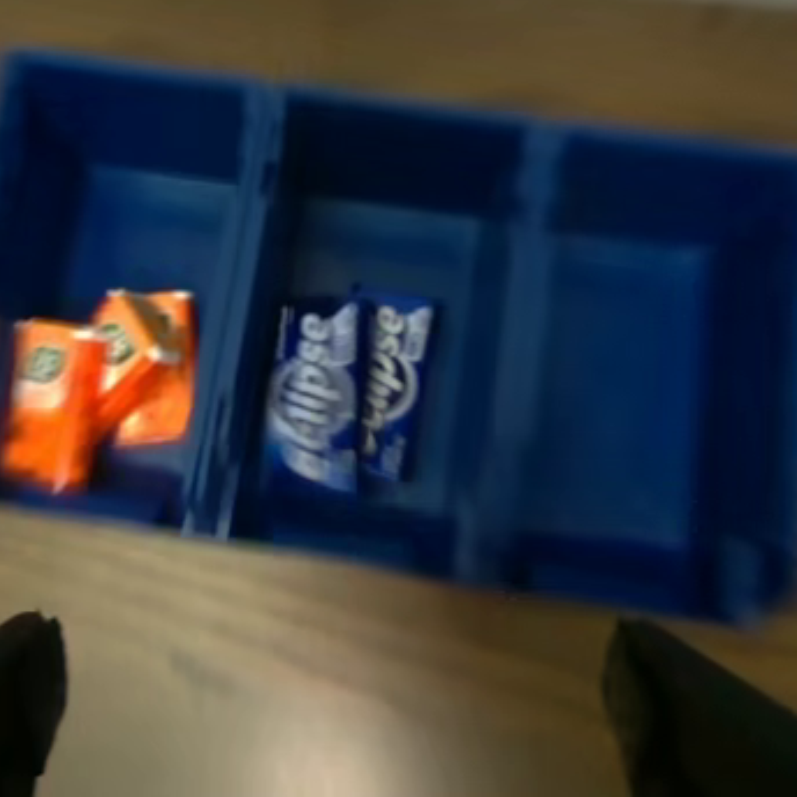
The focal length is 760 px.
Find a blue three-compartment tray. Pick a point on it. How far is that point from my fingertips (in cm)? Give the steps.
Where the fingertips would meet: at (345, 620), depth: about 9.9 cm
Blue three-compartment tray: at (608, 249), depth: about 33.7 cm
Forward = object depth - fingertip depth = 33.7 - 9.9 = 23.8 cm
Right of the fingertips: about 11.7 cm
Down from the fingertips: about -9.2 cm
Straight-line distance = sqrt(forward^2 + right^2 + down^2) = sqrt(23.8^2 + 11.7^2 + (-9.2)^2) = 28.1 cm
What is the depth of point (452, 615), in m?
0.315
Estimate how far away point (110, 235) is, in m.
0.336
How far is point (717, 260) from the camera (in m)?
0.328
